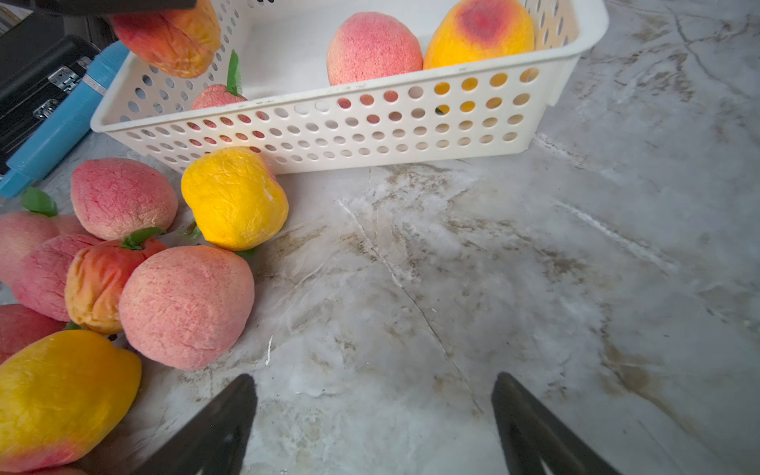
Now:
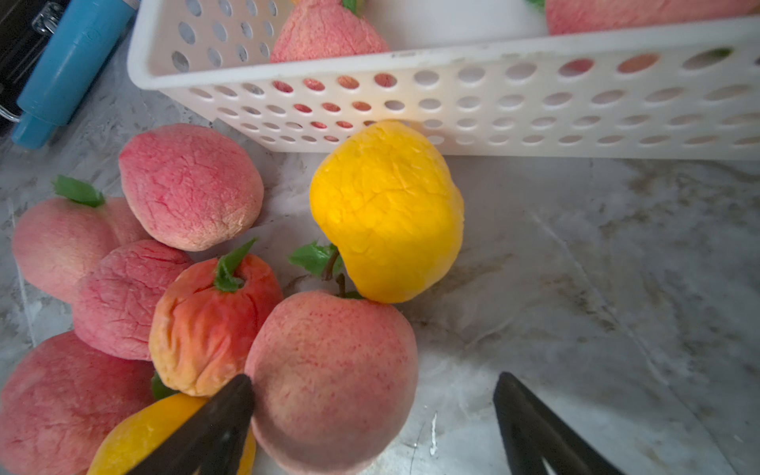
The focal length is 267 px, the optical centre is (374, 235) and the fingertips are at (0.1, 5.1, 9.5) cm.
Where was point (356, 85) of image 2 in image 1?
[220, 123]
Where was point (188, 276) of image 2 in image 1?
[102, 242]
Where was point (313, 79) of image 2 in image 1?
[195, 121]
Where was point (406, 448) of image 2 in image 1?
[250, 365]
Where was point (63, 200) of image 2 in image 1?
[26, 211]
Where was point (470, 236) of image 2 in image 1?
[304, 218]
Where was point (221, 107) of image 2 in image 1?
[148, 144]
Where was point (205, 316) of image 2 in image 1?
[105, 257]
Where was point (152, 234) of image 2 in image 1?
[86, 226]
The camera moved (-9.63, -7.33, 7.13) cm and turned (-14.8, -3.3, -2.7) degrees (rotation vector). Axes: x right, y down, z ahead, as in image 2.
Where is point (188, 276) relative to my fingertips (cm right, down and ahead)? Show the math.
Match in image 1: (102, 242)
Lens distortion: small
Without the rotation = (102, 242) rotated by (14.8, 3.3, 2.7) degrees = (125, 161)
Shift in y = 161 - 276 = -115 px
Pixels from centre = 161 - 235 = -74 px
Depth = (focal length × move down - pixels from centre × move ahead) / shift = (267 × (-7.33) - (-74) × 7.13) / (-115) = (-1957.11 - (-527.62)) / (-115) = -1429.49 / (-115) = 12.4 cm
Right of the camera = (x - centre x) × depth / focal length = (188 - 374) × 12.4 / 267 = -8.6 cm
Down from the camera = (y - centre y) × depth / focal length = (276 - 235) × 12.4 / 267 = 1.9 cm
Offset = (right, down, depth) - fingertips = (-8.6, 1.9, 12.4) - (0.1, 5.1, 9.5) = (-8.7, -3.2, 2.9) cm
Between the fingers? no
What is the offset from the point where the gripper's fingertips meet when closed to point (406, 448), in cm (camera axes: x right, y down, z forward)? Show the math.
Match in image 1: (250, 365)
Lens distortion: small
Without the rotation = (250, 365) rotated by (14.8, 3.3, 2.7) degrees = (273, 281)
Shift in y = 281 - 448 = -167 px
Pixels from centre = 281 - 235 = 46 px
Depth = (focal length × move down - pixels from centre × move ahead) / shift = (267 × (-7.33) - 46 × 7.13) / (-167) = (-1957.11 - 327.98) / (-167) = -2285.09 / (-167) = 13.7 cm
Right of the camera ≈ 1.6 cm
Down from the camera ≈ 10.2 cm
Offset = (right, down, depth) - fingertips = (1.6, 10.2, 13.7) - (0.1, 5.1, 9.5) = (1.5, 5.1, 4.2) cm
Between the fingers? no
